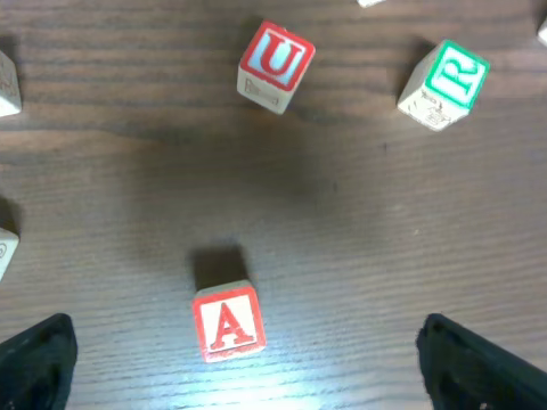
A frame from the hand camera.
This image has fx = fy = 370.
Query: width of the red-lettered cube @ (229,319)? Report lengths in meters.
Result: 0.030
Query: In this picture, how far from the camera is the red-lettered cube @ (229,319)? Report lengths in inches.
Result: 6.7
